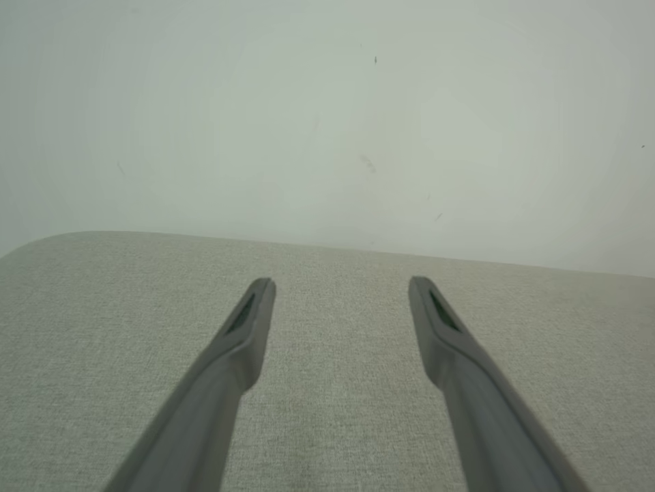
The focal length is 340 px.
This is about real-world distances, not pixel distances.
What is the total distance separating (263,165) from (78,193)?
1.072 ft

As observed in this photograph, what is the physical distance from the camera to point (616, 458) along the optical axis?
0.213 meters

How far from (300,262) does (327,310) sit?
0.323 ft

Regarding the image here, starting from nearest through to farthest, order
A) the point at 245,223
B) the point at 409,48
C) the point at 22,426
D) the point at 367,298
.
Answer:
the point at 22,426
the point at 367,298
the point at 409,48
the point at 245,223

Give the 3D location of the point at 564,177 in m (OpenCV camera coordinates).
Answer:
(0.462, -0.134, 0.638)

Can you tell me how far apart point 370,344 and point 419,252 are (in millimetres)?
444

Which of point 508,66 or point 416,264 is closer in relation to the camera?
point 416,264

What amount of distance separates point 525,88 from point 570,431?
1.795 feet

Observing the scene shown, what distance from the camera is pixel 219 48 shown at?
0.496 m

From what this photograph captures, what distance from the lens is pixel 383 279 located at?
1.229 feet

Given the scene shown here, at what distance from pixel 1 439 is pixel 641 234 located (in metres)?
1.039

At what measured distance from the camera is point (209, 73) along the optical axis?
1.673 ft

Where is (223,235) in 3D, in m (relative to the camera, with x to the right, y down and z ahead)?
(-0.196, -0.020, 0.633)

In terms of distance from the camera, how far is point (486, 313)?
0.332 meters

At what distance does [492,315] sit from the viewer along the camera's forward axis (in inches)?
13.04

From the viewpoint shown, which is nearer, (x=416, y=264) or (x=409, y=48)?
(x=416, y=264)

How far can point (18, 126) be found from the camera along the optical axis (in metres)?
0.522

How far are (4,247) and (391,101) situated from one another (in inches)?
29.67

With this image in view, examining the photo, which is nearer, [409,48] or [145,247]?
[145,247]

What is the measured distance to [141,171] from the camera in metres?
0.570

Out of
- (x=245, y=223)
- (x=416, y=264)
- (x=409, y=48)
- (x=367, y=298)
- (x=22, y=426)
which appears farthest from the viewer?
(x=245, y=223)

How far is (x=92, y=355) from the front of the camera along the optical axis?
238mm

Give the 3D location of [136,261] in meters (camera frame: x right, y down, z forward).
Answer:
(-0.203, 0.016, 0.359)
